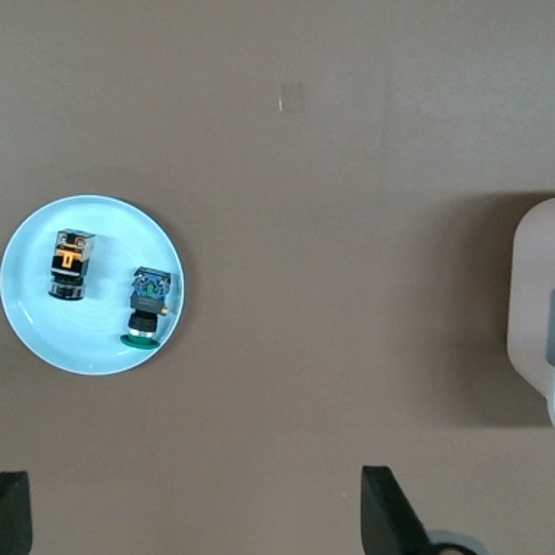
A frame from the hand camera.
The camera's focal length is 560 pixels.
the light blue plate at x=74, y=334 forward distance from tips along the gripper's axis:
0.41 m
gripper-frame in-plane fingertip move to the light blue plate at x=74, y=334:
left by 0.16 m / down by 0.04 m
